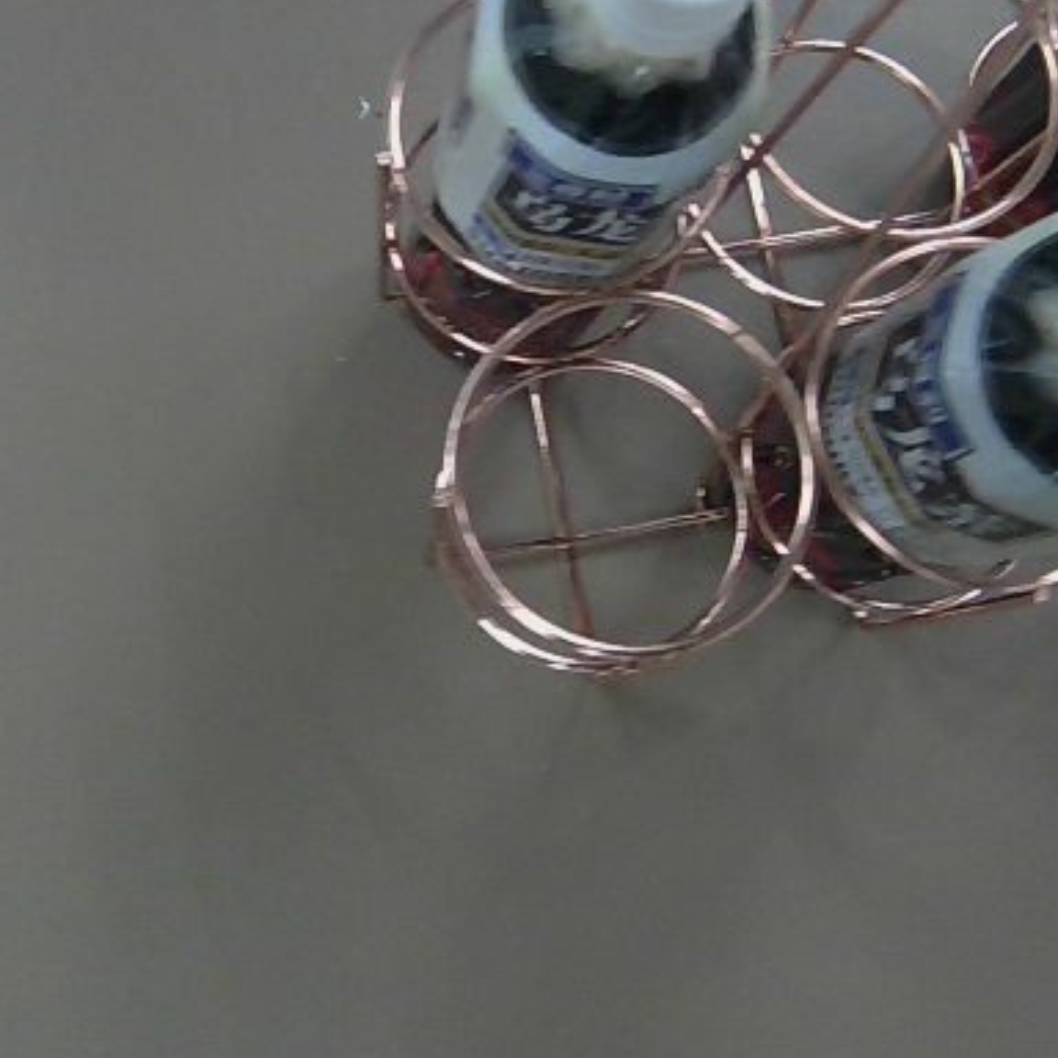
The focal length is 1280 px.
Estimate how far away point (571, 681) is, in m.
0.393
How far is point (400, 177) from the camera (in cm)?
31.8
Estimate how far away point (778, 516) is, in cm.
35.1
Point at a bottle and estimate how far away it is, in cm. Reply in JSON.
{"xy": [618, 42], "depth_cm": 22.7}
